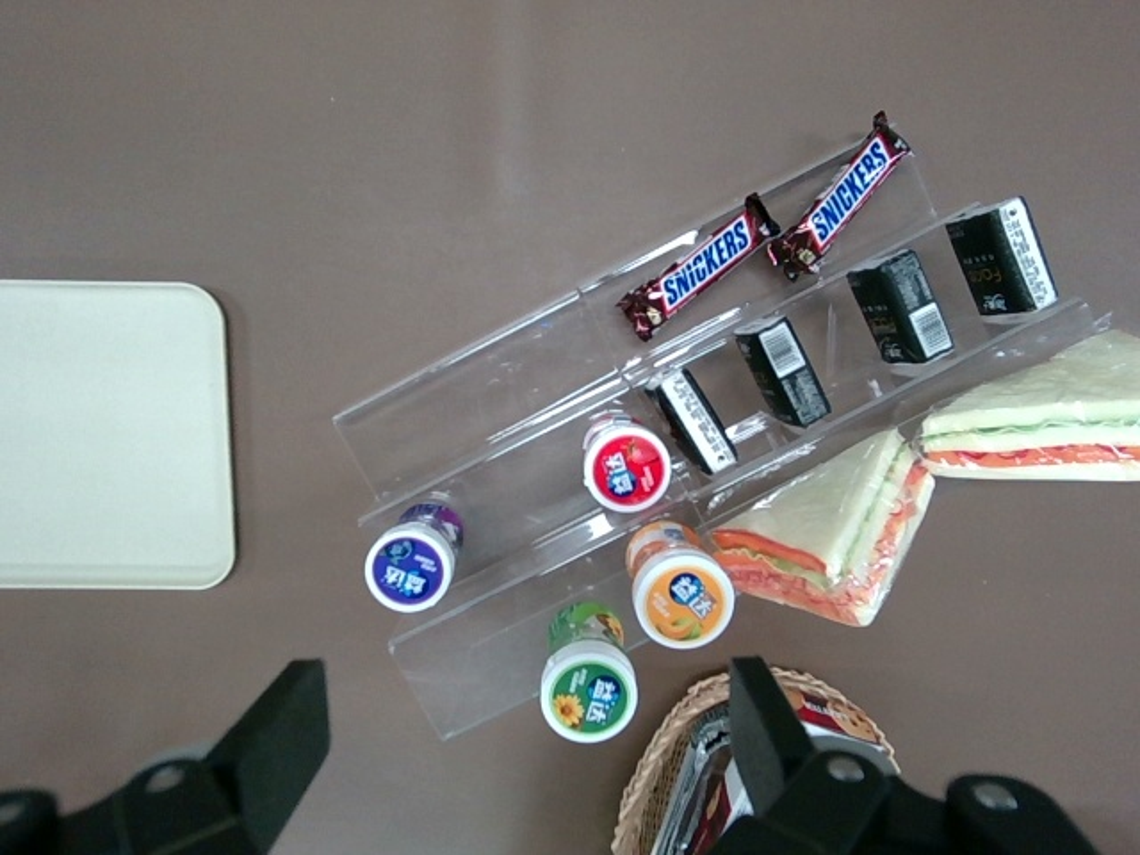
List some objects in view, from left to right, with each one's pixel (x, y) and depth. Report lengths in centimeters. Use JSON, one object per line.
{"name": "white plastic jar", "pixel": [410, 567], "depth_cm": 43.7}
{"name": "clear plastic tray", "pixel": [494, 428], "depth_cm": 59.7}
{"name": "white plastic jar", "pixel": [588, 693], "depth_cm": 38.5}
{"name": "white plastic jar", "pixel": [627, 467], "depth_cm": 43.1}
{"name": "wicker basket", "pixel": [643, 804], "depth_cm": 59.4}
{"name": "chocolate candy bar", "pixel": [652, 303], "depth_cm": 54.5}
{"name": "white plastic jar", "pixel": [683, 599], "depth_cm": 37.8}
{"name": "chocolate candy bar", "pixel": [697, 430], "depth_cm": 45.7}
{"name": "chocolate candy bar", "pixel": [782, 371], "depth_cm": 45.4}
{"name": "chocolate candy bar", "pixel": [800, 250], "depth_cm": 54.2}
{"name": "wrapped sandwich", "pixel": [832, 540], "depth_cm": 36.1}
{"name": "chocolate candy bar", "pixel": [895, 298], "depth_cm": 45.1}
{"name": "chocolate candy bar", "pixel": [1001, 259], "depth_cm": 46.4}
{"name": "wrapped sandwich", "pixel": [1073, 415], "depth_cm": 38.2}

